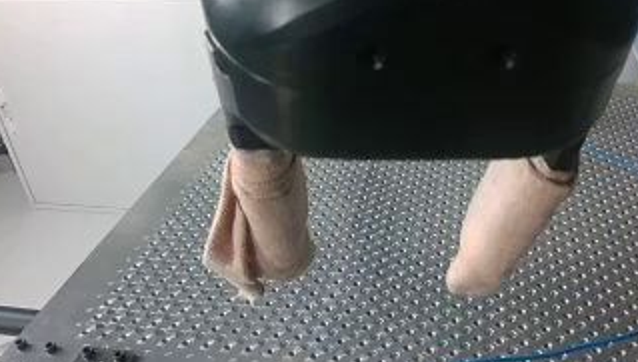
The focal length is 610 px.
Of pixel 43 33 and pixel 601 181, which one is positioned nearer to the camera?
pixel 601 181

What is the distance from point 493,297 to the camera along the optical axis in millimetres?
571

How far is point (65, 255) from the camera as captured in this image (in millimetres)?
1821

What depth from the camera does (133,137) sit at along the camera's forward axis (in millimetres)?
1873

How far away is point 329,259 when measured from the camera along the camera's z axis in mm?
644

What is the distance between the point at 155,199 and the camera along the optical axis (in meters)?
0.774

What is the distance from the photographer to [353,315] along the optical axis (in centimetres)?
56.7

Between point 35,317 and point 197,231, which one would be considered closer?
point 35,317

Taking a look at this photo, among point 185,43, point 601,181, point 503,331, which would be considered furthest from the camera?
point 185,43

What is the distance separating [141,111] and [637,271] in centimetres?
151.7

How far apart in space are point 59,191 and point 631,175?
5.844 ft

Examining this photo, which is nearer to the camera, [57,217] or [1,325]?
[1,325]

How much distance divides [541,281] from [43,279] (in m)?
1.514

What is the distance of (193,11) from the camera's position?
163.7cm

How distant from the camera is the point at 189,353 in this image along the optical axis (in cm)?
54.2

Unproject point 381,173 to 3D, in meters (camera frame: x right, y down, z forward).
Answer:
(0.081, -0.011, 0.793)

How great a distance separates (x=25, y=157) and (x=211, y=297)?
1.601 meters

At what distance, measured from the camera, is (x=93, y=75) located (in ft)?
5.849

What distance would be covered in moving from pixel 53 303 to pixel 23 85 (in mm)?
1412

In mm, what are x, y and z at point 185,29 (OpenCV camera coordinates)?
(-353, -401, 1664)

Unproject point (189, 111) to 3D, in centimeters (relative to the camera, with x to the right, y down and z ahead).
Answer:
(-37.2, -19.9, 178.6)

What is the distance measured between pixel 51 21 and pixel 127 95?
0.265 metres

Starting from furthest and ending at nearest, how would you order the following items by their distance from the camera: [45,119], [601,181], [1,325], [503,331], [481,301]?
[45,119] > [601,181] > [1,325] > [481,301] > [503,331]
